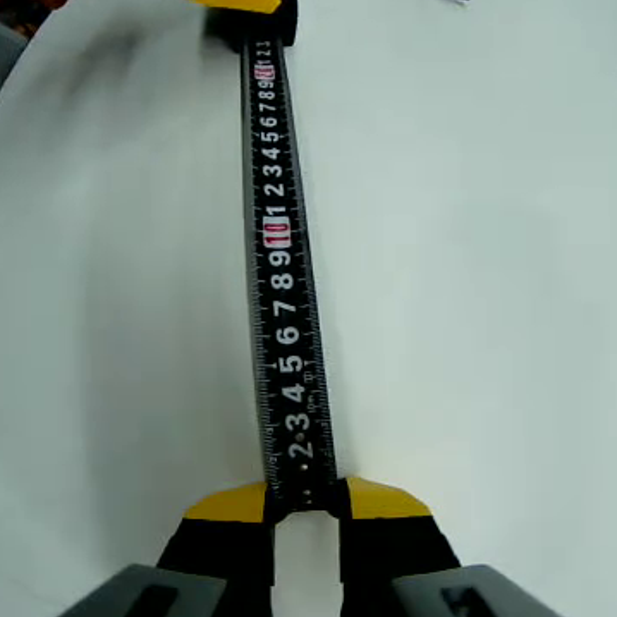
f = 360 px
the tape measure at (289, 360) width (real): 2.1 centimeters
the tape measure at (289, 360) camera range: 11.6 centimeters
